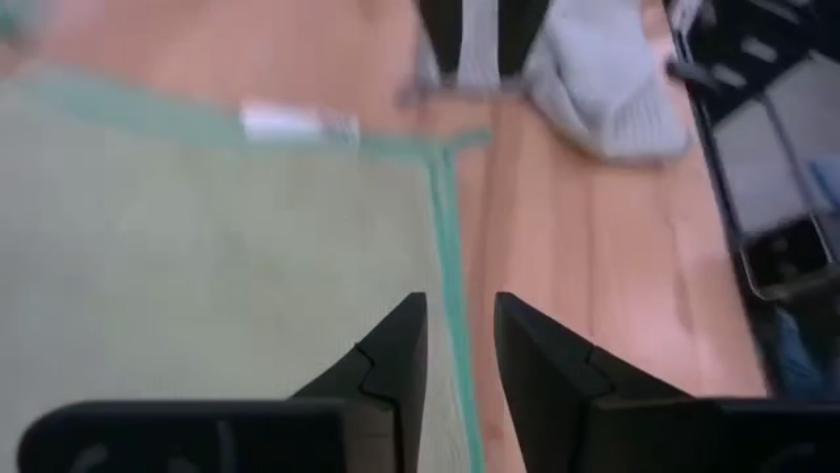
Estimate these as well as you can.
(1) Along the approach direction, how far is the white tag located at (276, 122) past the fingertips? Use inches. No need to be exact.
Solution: About 6 in.
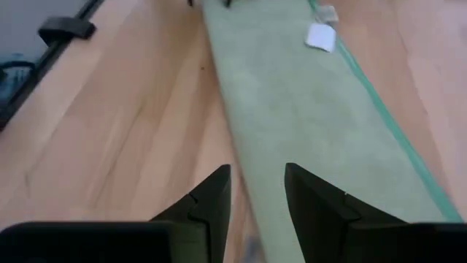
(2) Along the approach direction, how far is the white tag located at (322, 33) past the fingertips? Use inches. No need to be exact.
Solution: About 10 in.
